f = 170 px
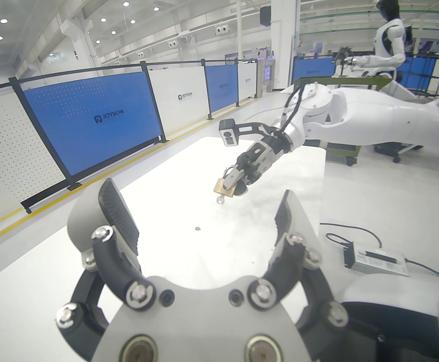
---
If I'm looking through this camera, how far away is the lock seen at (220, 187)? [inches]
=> about 13.9 in
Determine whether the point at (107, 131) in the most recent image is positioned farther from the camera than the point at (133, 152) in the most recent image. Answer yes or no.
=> no
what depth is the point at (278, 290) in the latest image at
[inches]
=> about 2.4 in
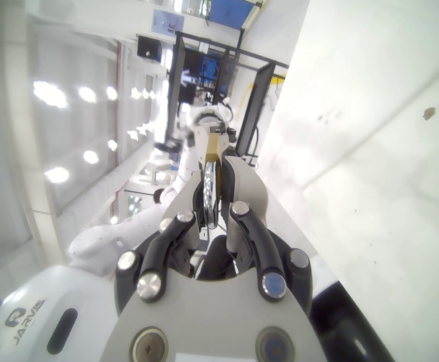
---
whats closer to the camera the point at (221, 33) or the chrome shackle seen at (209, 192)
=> the chrome shackle seen at (209, 192)
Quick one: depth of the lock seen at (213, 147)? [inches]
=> about 4.7 in
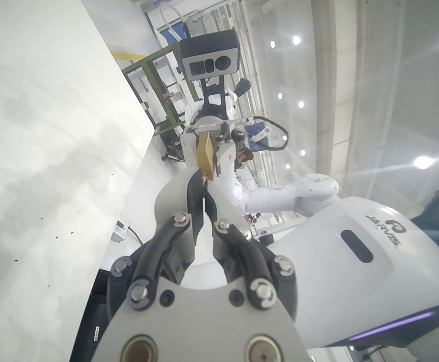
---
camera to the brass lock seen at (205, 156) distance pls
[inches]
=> about 5.4 in
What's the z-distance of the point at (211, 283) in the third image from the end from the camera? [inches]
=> about 11.1 in
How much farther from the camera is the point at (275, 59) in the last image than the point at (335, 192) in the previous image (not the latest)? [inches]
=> 155.0 in
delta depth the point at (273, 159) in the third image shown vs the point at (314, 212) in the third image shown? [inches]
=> about 188.9 in
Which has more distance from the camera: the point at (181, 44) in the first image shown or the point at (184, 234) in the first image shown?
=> the point at (181, 44) in the first image shown
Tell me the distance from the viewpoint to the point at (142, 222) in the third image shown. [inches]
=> about 55.0 in
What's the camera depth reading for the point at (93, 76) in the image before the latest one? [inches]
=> about 147.3 in
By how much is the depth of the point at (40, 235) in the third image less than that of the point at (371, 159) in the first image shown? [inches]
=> 56.4 in
